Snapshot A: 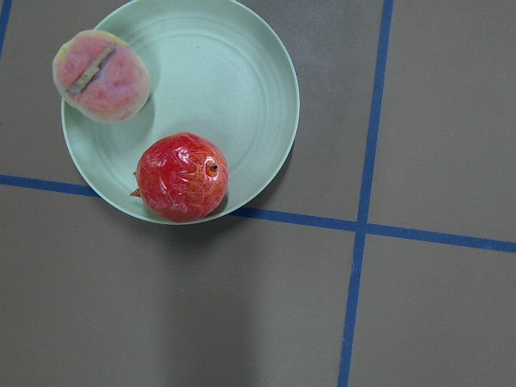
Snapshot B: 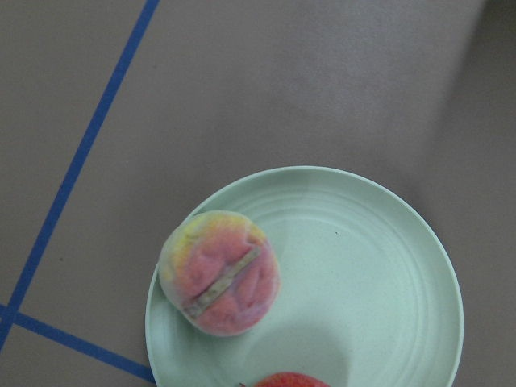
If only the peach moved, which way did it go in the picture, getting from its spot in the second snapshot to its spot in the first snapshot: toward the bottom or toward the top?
toward the top

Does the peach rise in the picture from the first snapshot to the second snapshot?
no

